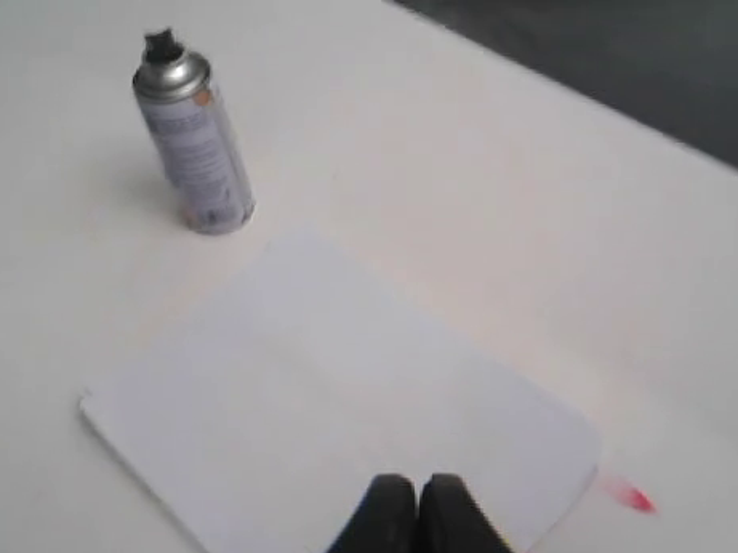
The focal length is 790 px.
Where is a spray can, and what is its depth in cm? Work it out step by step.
Pixel: (191, 141)
Edge pixels: (156, 32), (222, 233)
Size in pixels = √((222 - 156)² + (233 - 32)²) = 212 px
Physical size ≈ 16.3 cm
Depth = focal length · physical size / size in pixels = 790 · 16.3 / 212 = 60.7 cm
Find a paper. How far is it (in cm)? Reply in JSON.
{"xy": [328, 401], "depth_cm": 56.7}
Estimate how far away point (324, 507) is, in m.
0.520
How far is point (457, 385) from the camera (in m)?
0.566
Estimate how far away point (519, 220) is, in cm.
65.9
